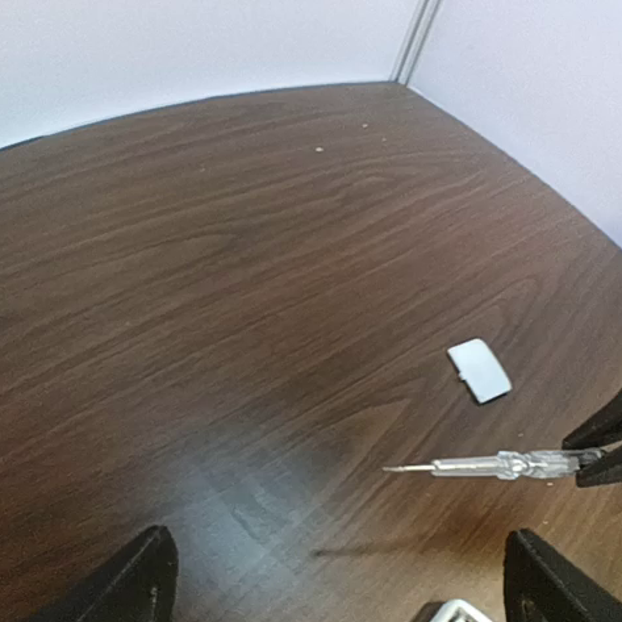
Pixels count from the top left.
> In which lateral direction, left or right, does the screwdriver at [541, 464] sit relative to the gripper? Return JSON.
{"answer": "right"}
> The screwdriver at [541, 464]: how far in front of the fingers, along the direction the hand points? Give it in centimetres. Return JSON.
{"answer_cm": 7.2}
